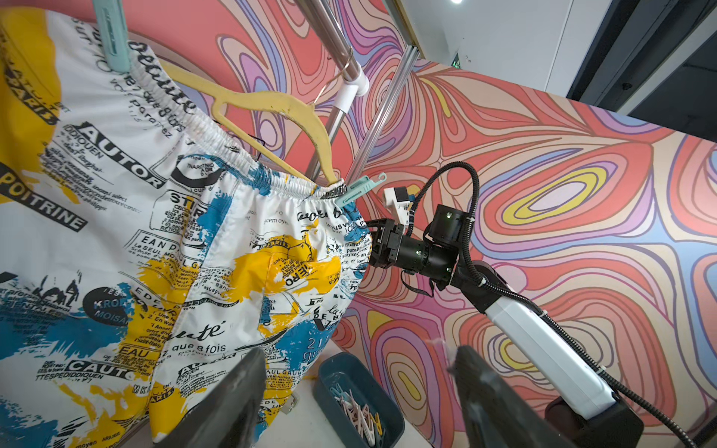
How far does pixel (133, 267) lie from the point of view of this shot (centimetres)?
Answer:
22.2 cm
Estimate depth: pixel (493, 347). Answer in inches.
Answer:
27.2 in
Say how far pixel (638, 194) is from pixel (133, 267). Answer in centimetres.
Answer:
90.7 cm
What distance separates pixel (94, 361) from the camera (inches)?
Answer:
9.1 in
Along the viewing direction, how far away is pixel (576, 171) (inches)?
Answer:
24.5 in
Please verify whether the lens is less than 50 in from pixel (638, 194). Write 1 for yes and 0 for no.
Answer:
1
